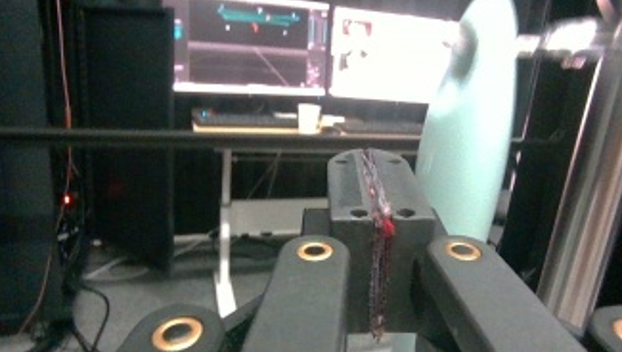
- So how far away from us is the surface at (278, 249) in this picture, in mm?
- ~2138 mm
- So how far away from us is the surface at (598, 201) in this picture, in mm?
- ~133 mm
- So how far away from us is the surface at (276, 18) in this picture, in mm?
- ~1486 mm
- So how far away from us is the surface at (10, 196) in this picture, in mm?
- ~1196 mm
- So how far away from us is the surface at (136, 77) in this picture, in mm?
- ~1496 mm
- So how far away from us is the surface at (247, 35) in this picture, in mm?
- ~1473 mm
